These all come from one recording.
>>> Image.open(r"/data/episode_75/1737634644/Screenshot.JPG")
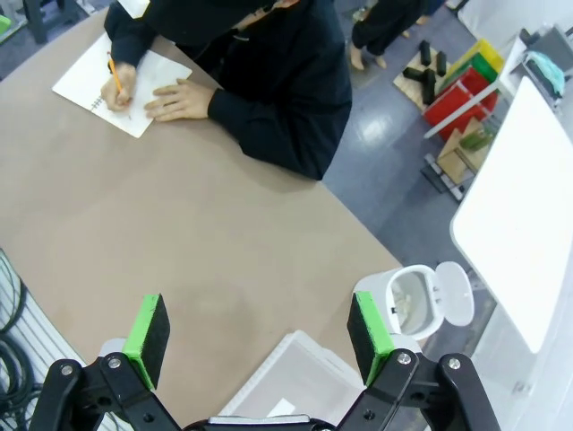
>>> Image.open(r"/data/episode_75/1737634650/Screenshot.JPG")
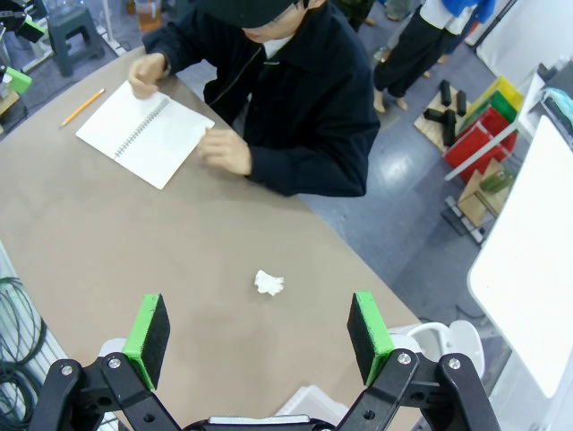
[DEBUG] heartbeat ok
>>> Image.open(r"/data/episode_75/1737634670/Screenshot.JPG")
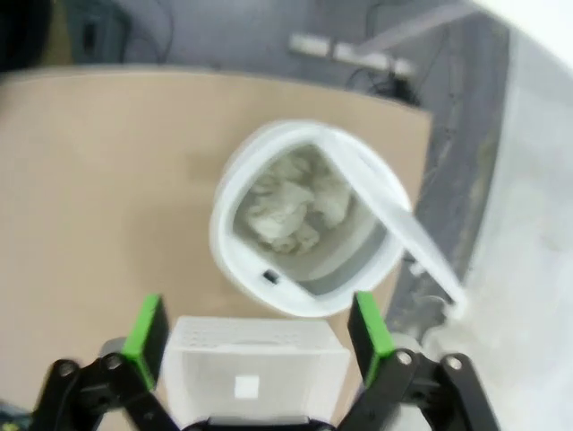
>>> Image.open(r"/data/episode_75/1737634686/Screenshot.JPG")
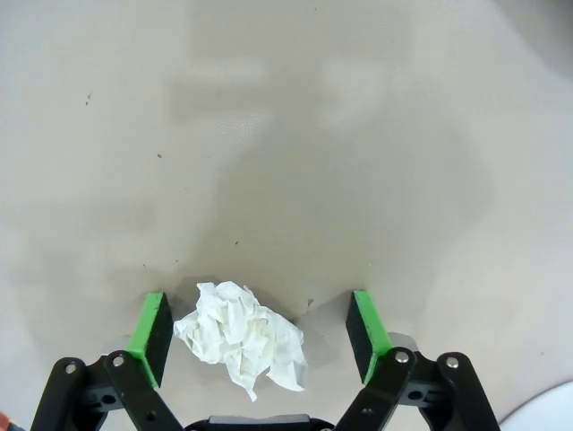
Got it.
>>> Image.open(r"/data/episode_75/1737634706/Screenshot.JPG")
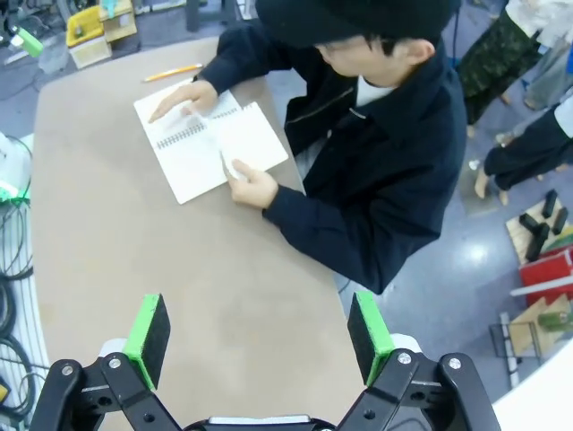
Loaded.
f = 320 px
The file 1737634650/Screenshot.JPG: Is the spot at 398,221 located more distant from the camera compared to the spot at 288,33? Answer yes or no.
Yes.
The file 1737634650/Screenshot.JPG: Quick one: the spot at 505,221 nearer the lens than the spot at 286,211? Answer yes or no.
No.
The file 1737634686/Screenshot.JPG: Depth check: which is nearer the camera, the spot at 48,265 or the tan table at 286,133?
The tan table at 286,133.
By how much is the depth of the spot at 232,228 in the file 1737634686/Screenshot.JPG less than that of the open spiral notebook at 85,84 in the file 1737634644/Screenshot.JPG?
0.471 m.
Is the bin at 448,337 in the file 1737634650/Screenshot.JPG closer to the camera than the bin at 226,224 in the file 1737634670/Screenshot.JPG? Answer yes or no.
No.
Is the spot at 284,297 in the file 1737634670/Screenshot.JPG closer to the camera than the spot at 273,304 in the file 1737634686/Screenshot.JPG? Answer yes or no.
No.
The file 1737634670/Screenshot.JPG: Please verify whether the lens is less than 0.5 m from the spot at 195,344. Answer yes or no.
Yes.
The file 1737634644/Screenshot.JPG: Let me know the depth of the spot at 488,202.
About 0.852 m.
